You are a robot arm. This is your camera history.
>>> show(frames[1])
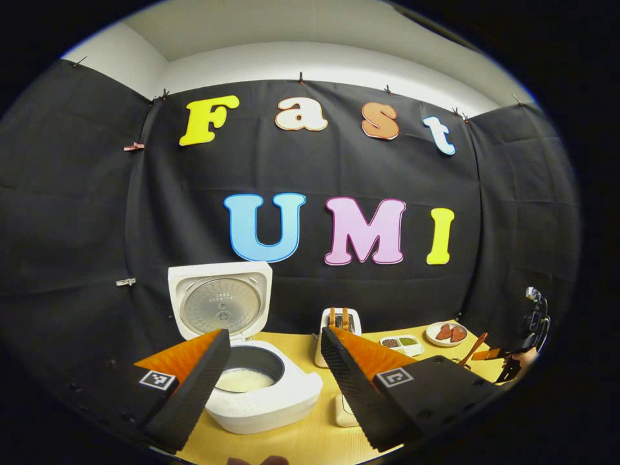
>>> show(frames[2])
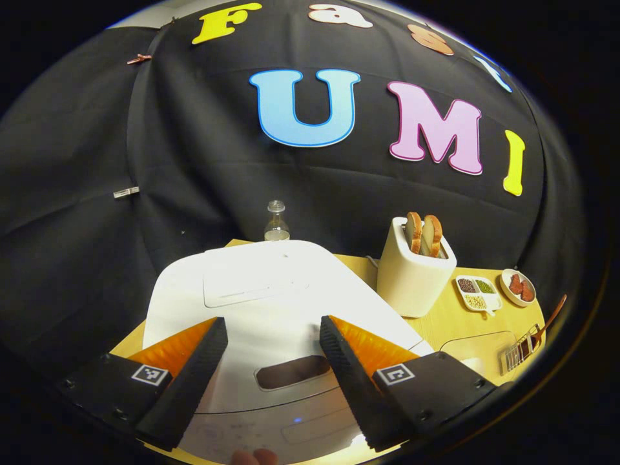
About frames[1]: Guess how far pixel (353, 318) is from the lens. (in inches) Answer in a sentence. Relative to the camera, pixel (353, 318) sits at a depth of 23.8 inches.
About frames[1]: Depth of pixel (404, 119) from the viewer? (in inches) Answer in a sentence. The scene depth at pixel (404, 119) is 31.5 inches.
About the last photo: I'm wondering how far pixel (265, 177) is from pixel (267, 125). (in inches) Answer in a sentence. The estimated distance from pixel (265, 177) to pixel (267, 125) is 6.9 inches.
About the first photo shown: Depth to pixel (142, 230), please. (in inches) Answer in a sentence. The camera sees pixel (142, 230) at a depth of 28.1 inches.
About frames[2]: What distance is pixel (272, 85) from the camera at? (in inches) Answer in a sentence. The camera sees pixel (272, 85) at a depth of 17.5 inches.
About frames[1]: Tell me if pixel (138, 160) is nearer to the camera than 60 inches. yep
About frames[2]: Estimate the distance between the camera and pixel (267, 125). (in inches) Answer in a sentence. The camera's distance to pixel (267, 125) comes out to 19.8 inches.
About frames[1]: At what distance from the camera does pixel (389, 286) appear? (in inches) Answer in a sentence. Pixel (389, 286) is at a depth of 32.0 inches.
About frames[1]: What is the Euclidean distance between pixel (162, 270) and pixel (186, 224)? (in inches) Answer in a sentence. The straight-line distance between pixel (162, 270) and pixel (186, 224) is 10.8 inches.
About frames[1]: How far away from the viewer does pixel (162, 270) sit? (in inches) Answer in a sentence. The estimated depth of pixel (162, 270) from the camera is 28.8 inches.
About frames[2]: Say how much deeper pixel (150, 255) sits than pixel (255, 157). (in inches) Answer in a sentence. Taking pixel (255, 157) as the reference, pixel (150, 255) is farther away by 5.2 inches.
